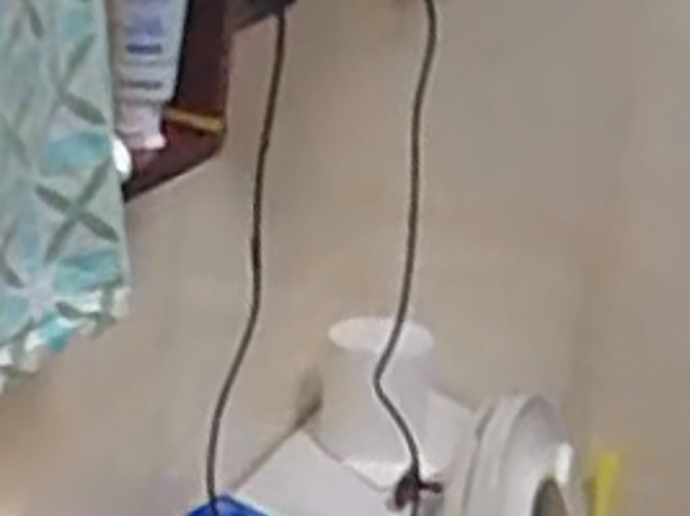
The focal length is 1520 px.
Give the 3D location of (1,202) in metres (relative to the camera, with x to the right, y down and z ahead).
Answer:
(-0.121, -0.019, 0.527)

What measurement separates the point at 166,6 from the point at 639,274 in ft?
2.694

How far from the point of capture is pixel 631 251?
143.0cm

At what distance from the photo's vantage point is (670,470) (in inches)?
63.84

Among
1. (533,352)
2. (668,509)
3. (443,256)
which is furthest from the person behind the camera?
(668,509)

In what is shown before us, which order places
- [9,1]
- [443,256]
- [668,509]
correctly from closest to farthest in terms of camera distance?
1. [9,1]
2. [443,256]
3. [668,509]

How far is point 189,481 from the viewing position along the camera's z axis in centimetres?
118.8

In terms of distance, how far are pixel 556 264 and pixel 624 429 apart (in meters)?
0.268

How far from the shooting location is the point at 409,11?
1337 millimetres

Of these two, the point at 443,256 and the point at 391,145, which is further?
the point at 391,145

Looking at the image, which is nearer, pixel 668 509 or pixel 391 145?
pixel 391 145

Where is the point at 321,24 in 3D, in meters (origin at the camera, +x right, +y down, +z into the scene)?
(-0.019, -0.188, 1.221)

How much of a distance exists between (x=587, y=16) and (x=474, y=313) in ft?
0.912

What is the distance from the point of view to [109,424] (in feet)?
3.617

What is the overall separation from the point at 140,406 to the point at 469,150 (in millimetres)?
326

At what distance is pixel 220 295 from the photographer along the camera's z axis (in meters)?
1.140

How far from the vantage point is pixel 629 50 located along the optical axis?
4.216 feet

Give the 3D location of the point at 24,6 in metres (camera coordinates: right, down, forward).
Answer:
(-0.106, -0.083, 0.494)

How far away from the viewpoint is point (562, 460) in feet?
4.482

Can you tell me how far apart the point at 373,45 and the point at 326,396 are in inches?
12.81

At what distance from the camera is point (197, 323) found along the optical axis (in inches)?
44.75

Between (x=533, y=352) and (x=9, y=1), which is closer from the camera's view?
(x=9, y=1)

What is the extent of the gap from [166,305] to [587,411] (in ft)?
1.948
